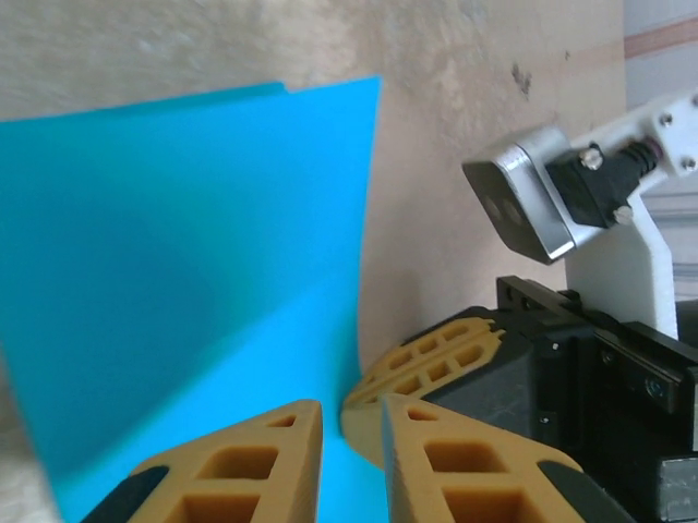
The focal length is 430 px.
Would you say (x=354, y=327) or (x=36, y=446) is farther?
(x=354, y=327)

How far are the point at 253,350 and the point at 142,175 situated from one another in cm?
5.9

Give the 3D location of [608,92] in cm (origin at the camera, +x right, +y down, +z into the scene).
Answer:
(27.4, -17.4, 43.8)

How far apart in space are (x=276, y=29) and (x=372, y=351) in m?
0.120

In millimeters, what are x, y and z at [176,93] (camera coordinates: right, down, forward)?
(-44, -43, 110)

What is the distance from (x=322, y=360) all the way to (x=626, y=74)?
1.908 ft

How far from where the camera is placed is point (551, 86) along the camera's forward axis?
314 mm

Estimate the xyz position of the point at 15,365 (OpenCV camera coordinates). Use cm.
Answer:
(-6.7, 2.2, 8.6)

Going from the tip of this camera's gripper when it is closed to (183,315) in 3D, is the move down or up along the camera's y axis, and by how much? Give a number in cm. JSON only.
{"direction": "up", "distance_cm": 1.9}

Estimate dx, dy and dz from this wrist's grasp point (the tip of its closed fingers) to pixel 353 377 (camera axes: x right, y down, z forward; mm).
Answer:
(3, 11, 69)

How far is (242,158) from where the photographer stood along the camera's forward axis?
12.2 cm

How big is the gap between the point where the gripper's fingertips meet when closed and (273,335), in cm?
4.7

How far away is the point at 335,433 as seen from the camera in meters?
0.156

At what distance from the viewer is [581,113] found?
372mm

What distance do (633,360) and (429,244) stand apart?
0.096 metres

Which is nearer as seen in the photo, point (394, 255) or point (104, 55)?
point (104, 55)

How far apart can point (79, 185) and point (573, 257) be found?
16.3cm

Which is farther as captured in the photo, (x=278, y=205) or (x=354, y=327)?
(x=354, y=327)

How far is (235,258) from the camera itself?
12.2 cm

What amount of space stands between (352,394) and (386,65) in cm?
13.1

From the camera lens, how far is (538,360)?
0.136m

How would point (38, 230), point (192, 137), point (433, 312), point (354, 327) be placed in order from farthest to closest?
point (433, 312) > point (354, 327) > point (192, 137) > point (38, 230)

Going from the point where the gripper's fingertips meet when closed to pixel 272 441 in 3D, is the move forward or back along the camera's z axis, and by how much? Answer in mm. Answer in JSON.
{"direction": "back", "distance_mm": 23}

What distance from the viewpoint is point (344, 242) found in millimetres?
155

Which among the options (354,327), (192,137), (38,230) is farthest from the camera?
(354,327)

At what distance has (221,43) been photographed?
11.9 cm

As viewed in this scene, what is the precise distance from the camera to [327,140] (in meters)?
0.147
